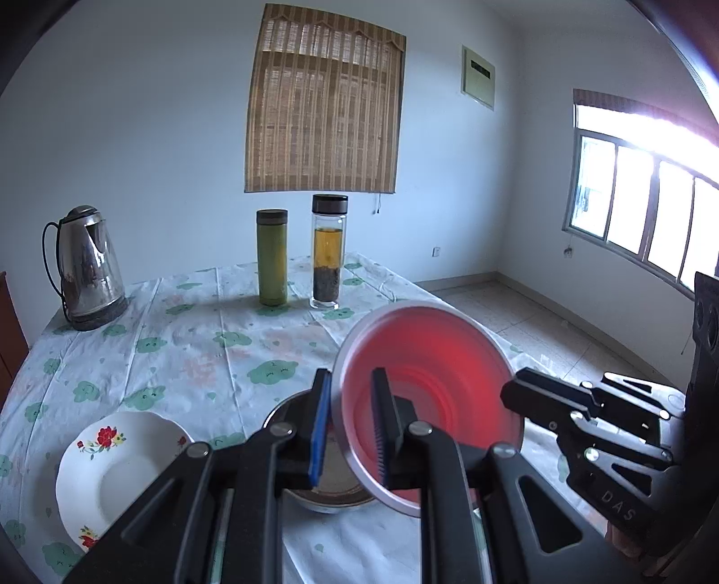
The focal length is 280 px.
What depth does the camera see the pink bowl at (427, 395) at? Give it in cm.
16.8 cm

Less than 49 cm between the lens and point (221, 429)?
Yes

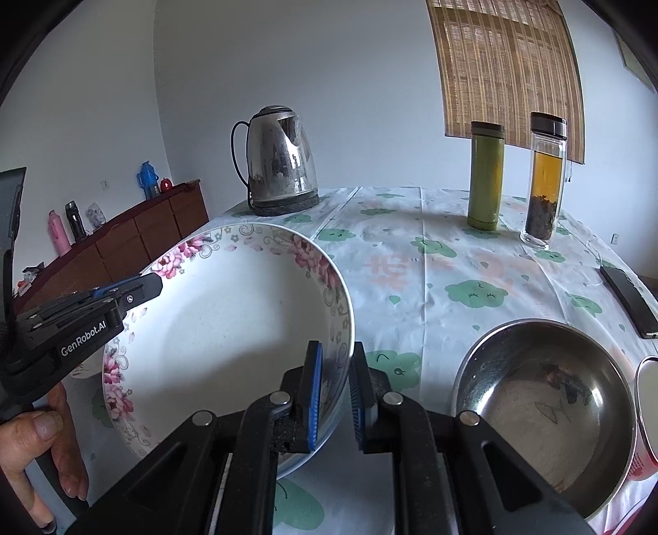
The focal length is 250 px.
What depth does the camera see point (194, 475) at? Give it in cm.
4.2 cm

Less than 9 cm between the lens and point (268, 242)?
No

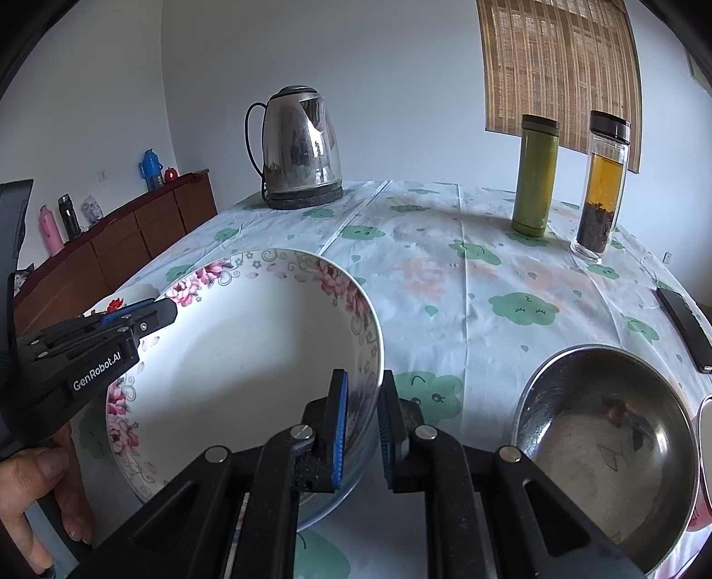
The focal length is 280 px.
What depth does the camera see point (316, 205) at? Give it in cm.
50.4 cm

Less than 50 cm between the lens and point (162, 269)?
Yes

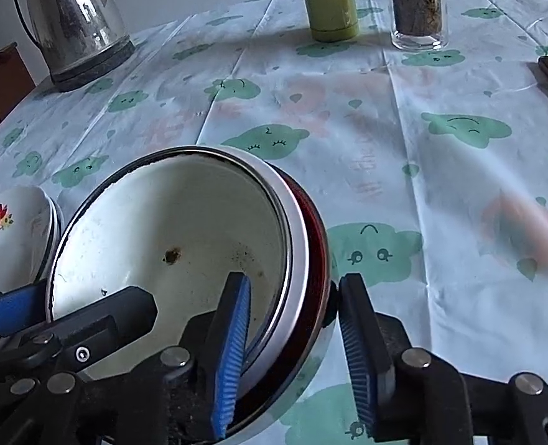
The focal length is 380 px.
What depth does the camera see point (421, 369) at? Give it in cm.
7.6 cm

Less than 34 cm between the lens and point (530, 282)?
Yes

